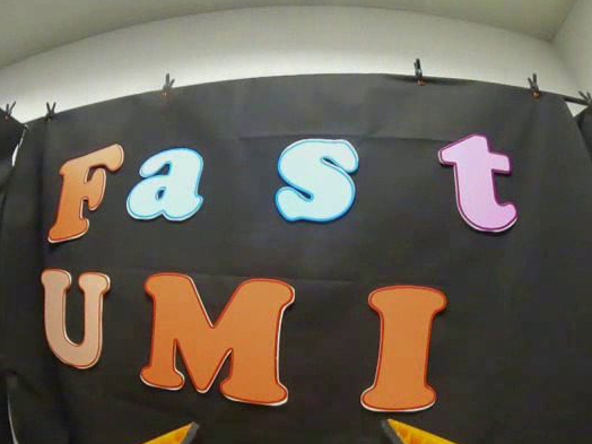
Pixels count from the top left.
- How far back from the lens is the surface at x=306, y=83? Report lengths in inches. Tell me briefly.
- From the viewpoint of this photo, the surface at x=306, y=83 is 38.3 inches away.
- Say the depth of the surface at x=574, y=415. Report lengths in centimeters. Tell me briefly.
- Seen from the camera, the surface at x=574, y=415 lies at a depth of 53.1 centimeters.
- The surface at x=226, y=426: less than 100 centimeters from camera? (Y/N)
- Y.
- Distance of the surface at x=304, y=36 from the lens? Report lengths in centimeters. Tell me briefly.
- From where the picture was taken, the surface at x=304, y=36 is about 146.8 centimeters away.
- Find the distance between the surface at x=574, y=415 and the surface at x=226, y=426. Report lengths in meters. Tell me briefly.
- Taking depth into account, the surface at x=574, y=415 and the surface at x=226, y=426 are 0.834 meters apart.
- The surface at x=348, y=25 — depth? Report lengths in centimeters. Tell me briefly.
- The range from the camera to the surface at x=348, y=25 is 150.7 centimeters.
